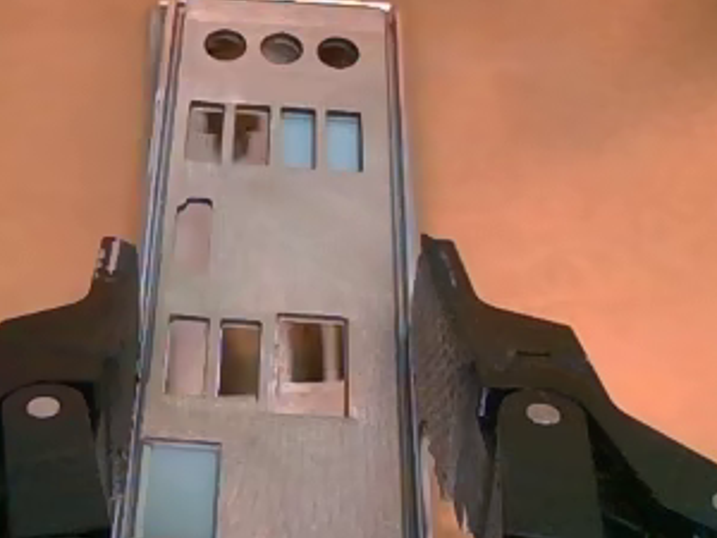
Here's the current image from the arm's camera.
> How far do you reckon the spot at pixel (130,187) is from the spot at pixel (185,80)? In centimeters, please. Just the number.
3.6
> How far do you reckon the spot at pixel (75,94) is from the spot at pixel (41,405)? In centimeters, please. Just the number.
12.5
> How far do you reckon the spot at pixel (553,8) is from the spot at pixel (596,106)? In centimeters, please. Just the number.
2.4
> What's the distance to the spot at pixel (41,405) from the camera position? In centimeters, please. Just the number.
11.7
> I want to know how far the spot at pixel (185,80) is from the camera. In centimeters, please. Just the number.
19.4
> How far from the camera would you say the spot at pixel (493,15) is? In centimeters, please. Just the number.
23.2
